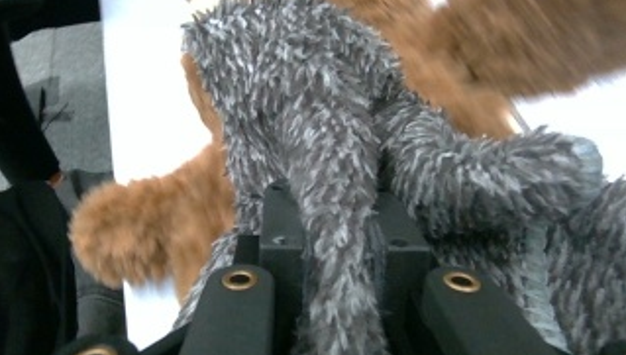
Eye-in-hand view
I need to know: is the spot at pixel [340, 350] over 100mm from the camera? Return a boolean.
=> False
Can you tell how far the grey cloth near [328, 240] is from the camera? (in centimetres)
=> ~7.9cm
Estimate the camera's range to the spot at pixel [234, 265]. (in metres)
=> ~0.073m
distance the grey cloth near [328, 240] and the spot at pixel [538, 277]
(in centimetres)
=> ~5.2cm
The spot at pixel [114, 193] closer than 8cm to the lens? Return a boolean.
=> False
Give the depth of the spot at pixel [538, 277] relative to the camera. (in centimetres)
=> ~9.8cm
